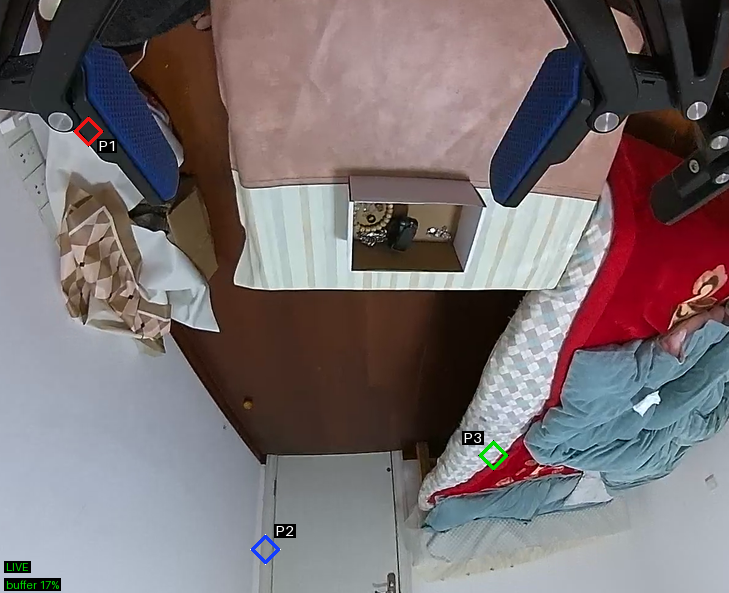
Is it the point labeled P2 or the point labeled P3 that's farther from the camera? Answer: The point labeled P2.
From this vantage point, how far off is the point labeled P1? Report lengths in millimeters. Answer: Roughly 65 millimeters.
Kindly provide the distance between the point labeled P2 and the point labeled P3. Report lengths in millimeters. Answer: Roughly 1611 millimeters.
